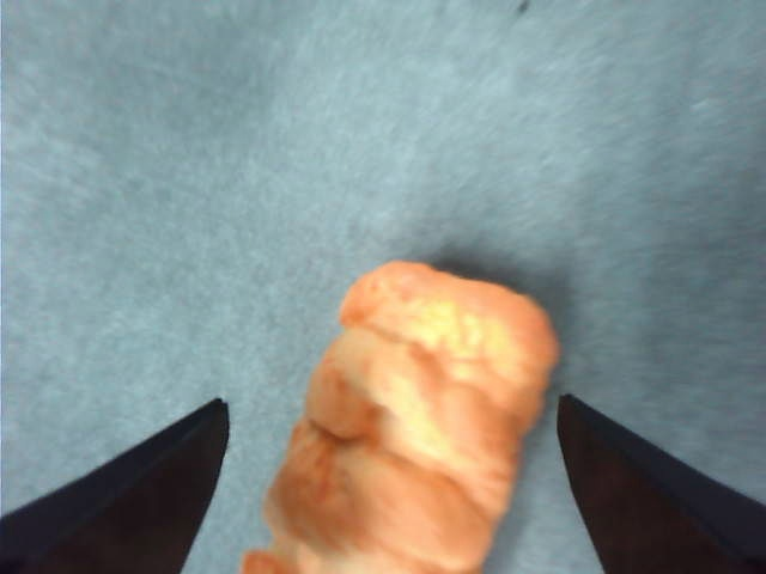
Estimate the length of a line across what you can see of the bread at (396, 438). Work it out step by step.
Physical span ≈ 5.3 cm
Endpoints: (304, 404), (514, 482)
Apparent span = sqrt((514 - 304)^2 + (482 - 404)^2) = 224 px
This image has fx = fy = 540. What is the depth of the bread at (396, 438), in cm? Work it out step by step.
Depth = focal length * physical span / apparent span = 540 * 5.3 / 224 = 12.8 cm
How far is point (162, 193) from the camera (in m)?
0.184
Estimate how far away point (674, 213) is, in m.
0.159
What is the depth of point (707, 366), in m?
0.151
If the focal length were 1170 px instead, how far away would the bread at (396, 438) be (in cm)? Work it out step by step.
Depth = focal length * physical span / apparent span = 1170 * 5.3 / 224 = 27.7 cm
